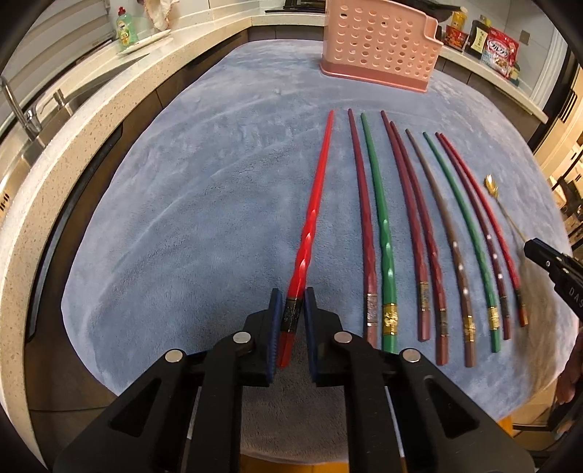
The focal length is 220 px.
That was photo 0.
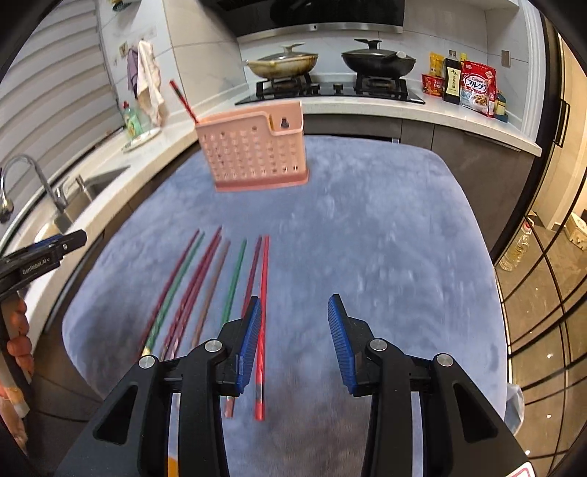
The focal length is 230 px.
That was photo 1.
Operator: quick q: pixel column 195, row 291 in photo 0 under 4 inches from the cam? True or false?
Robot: False.
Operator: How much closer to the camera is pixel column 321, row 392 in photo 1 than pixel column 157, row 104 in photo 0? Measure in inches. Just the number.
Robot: 3.9
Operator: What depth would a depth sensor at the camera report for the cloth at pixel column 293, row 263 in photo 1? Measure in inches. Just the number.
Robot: 11.4
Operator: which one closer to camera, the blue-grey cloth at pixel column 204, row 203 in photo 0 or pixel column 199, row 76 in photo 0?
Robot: blue-grey cloth at pixel column 204, row 203 in photo 0
